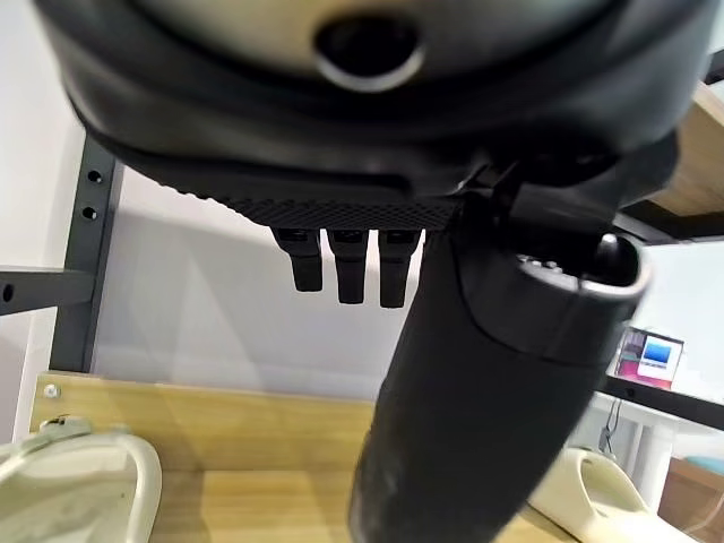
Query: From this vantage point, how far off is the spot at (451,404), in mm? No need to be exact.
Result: approximately 67 mm
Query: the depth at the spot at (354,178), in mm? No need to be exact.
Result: approximately 56 mm
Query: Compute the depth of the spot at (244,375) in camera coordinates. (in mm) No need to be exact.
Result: approximately 378 mm
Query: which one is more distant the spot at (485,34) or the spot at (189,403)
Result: the spot at (189,403)
